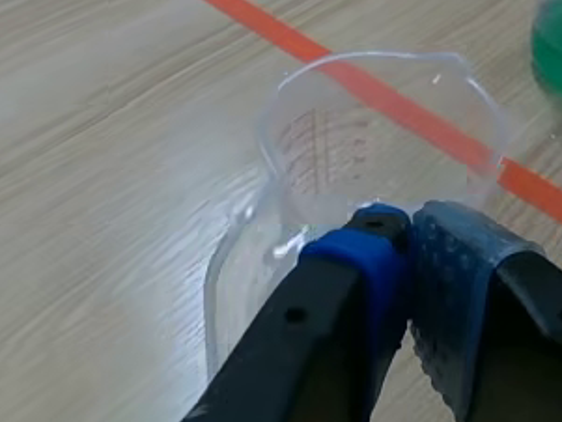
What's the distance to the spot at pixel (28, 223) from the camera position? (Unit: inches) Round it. Roughly 14 inches
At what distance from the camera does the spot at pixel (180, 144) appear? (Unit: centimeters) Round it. Roughly 39 centimeters
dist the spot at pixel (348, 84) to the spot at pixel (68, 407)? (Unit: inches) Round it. Roughly 7 inches
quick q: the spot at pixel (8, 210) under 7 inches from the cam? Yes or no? No
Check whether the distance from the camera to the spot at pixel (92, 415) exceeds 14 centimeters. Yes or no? Yes
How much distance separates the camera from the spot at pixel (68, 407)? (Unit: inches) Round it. Roughly 12 inches
